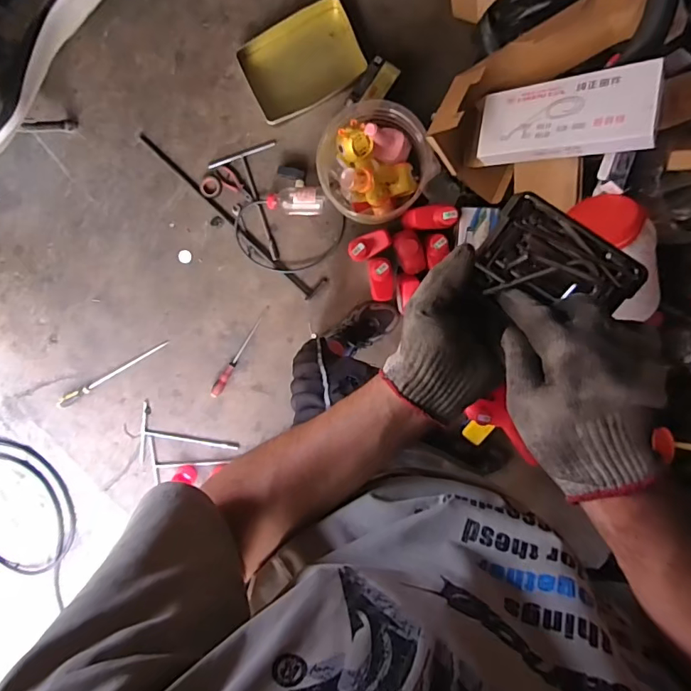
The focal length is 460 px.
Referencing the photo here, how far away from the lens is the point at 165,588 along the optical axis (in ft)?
0.864

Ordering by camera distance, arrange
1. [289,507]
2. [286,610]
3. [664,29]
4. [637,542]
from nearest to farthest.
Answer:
[286,610], [637,542], [289,507], [664,29]

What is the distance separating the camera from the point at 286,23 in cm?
119.3

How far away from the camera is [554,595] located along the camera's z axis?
0.997ft

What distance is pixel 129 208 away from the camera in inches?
51.45

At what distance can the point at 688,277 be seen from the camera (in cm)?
109.2

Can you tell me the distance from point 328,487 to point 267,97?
118.6cm

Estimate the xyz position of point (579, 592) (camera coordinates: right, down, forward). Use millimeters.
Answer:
(145, 152, 305)

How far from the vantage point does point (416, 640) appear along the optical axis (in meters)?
0.238

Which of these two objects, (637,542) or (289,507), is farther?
(289,507)

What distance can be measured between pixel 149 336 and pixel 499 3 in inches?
49.74

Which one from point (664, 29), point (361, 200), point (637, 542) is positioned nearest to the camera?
point (637, 542)

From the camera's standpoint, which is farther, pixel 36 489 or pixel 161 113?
pixel 36 489

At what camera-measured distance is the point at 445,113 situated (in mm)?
975

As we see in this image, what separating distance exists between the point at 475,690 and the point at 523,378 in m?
0.187

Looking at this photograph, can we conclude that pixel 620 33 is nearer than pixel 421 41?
Yes

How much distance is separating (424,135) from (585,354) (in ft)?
2.751

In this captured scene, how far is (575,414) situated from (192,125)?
131.9 centimetres

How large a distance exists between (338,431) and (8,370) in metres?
1.468

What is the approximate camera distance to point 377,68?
1.155m

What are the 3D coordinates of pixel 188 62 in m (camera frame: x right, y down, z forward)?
(-0.445, -0.797, 1.246)

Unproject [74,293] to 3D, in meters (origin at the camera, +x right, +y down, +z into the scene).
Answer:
(-0.818, -0.158, 1.355)

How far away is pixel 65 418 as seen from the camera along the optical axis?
4.688 feet
